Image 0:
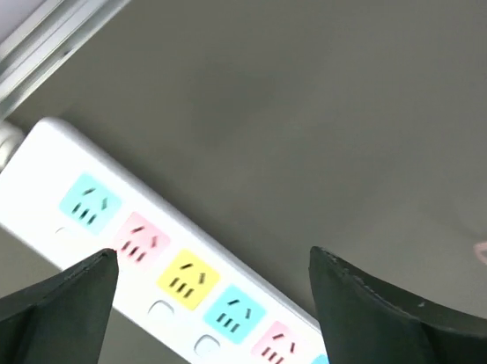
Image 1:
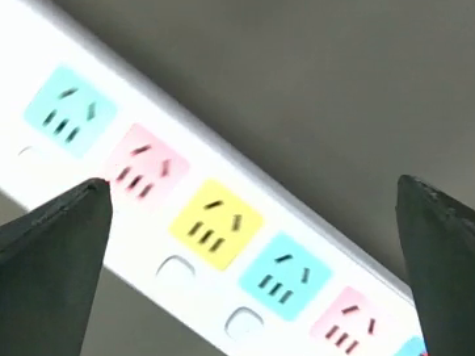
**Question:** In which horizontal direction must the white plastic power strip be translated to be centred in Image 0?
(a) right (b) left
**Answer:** (a)

